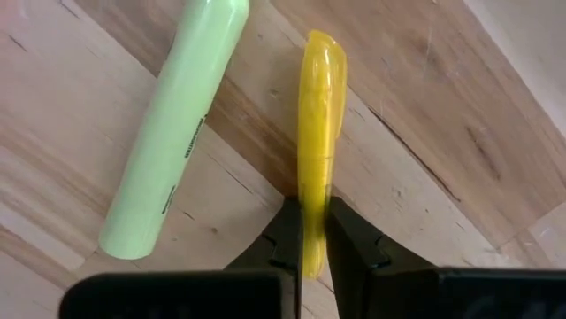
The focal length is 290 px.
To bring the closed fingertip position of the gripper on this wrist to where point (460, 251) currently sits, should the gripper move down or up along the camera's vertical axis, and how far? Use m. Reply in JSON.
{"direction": "down", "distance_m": 0.018}

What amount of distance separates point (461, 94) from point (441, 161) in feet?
0.078

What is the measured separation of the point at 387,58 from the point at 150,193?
87 millimetres

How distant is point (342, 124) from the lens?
0.323 feet

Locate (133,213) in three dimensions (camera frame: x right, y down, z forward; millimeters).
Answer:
(-50, 17, 92)

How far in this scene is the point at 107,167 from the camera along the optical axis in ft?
0.334

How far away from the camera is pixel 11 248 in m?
0.111

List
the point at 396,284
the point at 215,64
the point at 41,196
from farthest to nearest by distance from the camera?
the point at 41,196, the point at 215,64, the point at 396,284

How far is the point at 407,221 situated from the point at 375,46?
0.065 metres

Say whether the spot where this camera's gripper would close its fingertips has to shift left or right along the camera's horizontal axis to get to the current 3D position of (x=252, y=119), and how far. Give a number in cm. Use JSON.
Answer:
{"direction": "left", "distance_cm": 2.3}

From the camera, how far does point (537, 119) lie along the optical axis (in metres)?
0.099

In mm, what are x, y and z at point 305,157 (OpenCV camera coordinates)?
(5, -1, 93)

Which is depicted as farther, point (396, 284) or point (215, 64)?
point (215, 64)

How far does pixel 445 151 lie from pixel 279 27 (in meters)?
0.071

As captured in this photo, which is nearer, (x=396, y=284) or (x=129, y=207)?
(x=396, y=284)

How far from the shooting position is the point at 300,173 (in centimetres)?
9.6

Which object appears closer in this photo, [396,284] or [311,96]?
[396,284]

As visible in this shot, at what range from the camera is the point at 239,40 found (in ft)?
0.295

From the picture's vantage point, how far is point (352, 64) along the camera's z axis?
0.093 meters

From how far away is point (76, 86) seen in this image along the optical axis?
9.3cm

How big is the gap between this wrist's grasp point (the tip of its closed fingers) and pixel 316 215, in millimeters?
13

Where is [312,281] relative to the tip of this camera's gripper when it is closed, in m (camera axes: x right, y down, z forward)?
(-0.001, 0.030, 0.006)

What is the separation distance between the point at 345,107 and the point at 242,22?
41mm

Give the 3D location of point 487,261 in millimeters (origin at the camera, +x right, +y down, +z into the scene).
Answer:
(81, 41, 116)

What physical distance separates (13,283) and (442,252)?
0.173m

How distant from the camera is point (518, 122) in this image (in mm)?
99

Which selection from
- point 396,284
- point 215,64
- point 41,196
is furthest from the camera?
point 41,196
